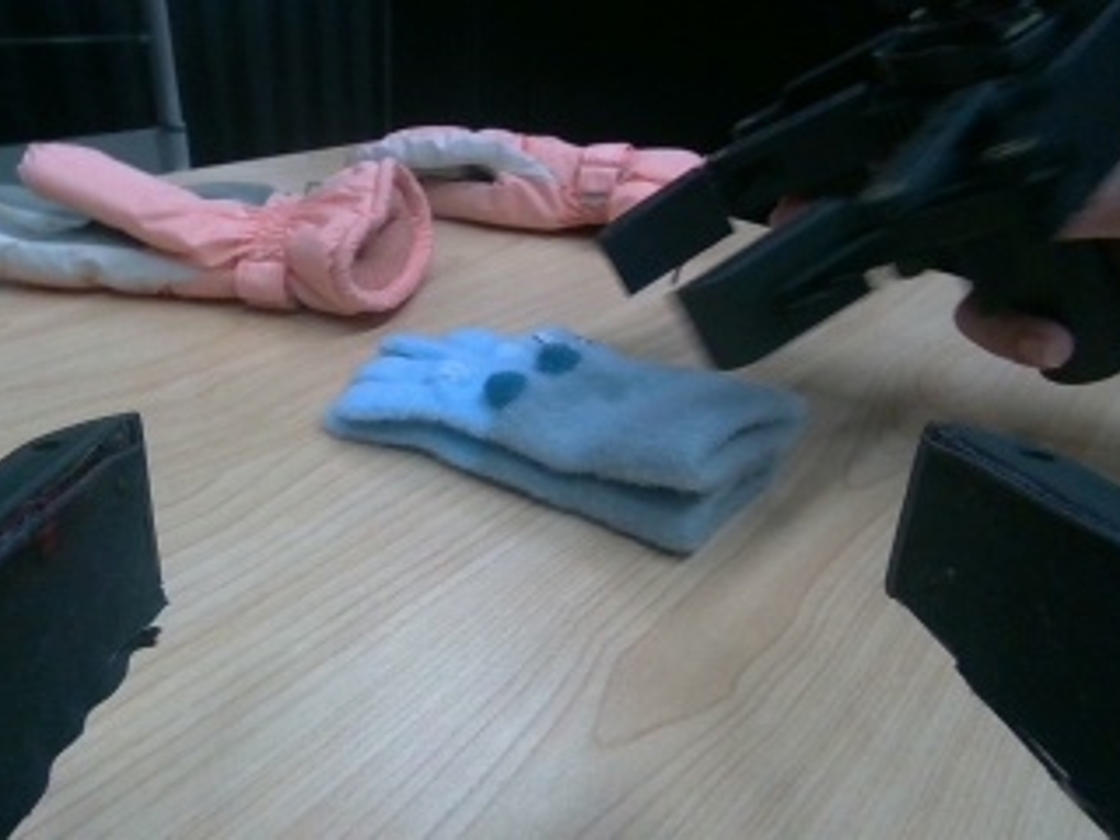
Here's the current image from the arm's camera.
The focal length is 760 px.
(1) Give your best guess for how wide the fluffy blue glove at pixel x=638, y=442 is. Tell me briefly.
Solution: Looks like 2.0 in.
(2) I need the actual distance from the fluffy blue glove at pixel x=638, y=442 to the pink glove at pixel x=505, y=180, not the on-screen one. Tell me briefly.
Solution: About 10.1 in.
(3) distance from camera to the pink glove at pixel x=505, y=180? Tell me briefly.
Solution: 16.3 in.
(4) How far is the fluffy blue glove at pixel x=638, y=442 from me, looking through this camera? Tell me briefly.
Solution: I'd say 7.8 in.
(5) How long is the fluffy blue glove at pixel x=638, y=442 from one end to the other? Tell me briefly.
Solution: I'd say 5.2 in.
